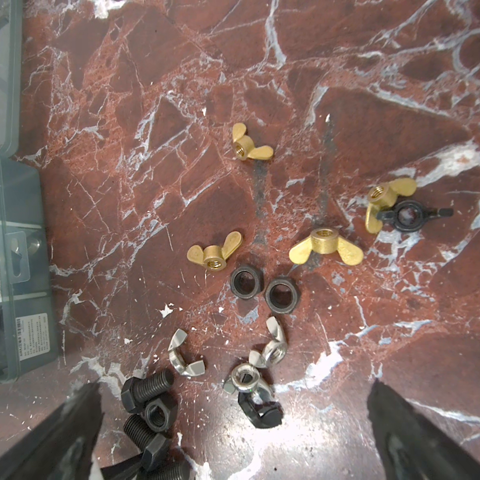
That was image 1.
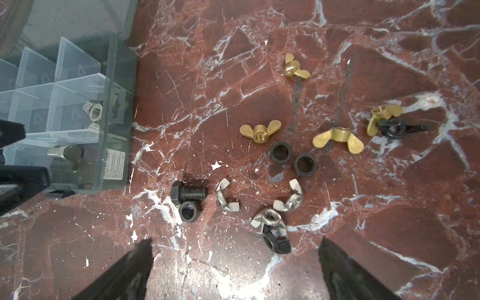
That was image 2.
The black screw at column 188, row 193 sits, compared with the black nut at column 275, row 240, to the left in the photo.
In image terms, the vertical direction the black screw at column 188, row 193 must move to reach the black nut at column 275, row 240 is down.
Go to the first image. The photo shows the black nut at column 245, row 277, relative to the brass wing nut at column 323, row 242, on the left.
